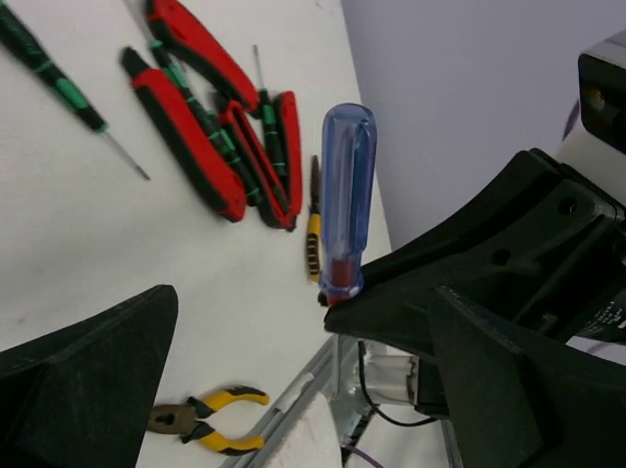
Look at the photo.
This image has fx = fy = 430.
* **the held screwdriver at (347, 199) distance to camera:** 148mm
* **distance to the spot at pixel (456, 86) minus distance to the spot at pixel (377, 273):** 511mm
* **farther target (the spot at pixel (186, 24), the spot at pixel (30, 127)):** The spot at pixel (186, 24)
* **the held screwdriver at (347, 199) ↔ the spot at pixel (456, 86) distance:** 642mm
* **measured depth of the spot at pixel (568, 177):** 182mm
